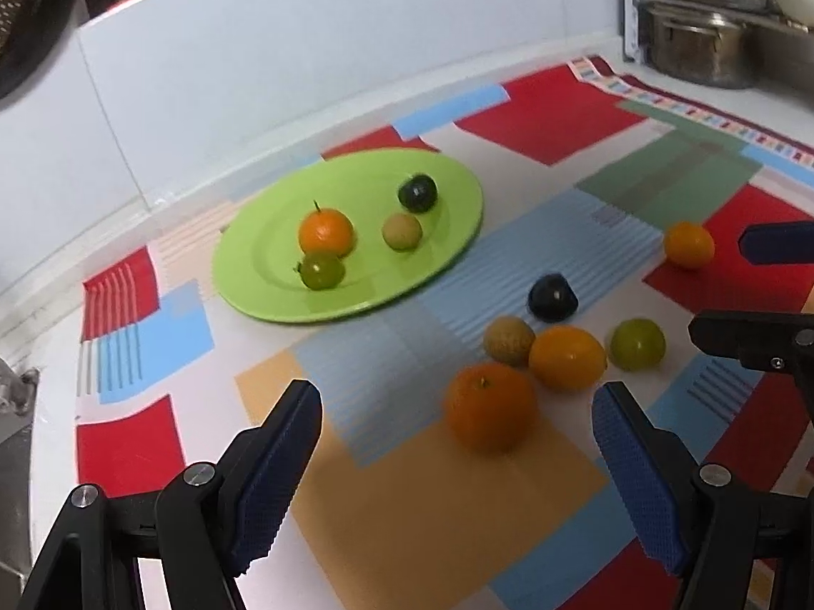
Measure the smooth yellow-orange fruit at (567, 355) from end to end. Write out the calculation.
Physical span ≈ 3.1 cm
Opposite edges: (567, 326), (567, 391)
Apparent span = 391 - 326 = 65 px
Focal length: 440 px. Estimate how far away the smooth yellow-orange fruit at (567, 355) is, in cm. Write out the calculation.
Distance = focal length × physical span / apparent span = 440 × 3.1 / 65 = 21.0 cm
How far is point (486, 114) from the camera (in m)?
0.49
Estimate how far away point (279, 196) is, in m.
0.38
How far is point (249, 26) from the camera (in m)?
0.34
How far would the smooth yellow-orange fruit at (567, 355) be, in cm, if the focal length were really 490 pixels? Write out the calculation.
Distance = focal length × physical span / apparent span = 490 × 3.1 / 65 = 23.4 cm
